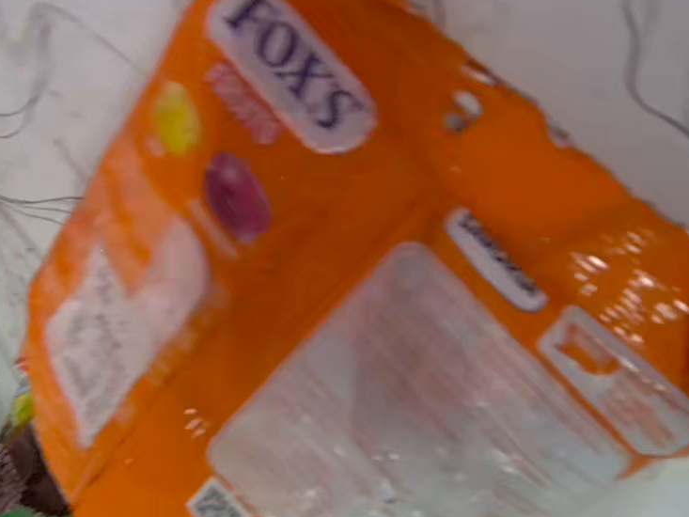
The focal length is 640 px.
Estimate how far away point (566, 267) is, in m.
0.112
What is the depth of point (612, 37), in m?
0.114
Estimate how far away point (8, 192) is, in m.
0.211
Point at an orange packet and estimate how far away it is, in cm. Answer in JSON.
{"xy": [378, 330], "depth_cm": 11.8}
